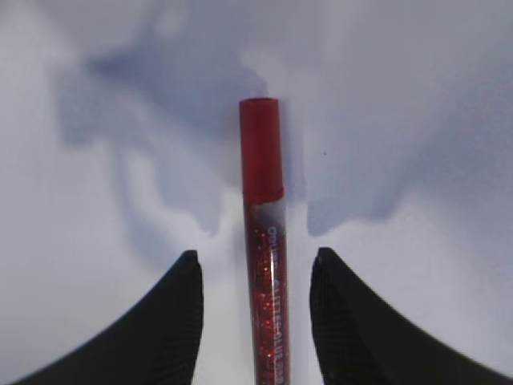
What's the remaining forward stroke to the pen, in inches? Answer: 0.5 inches
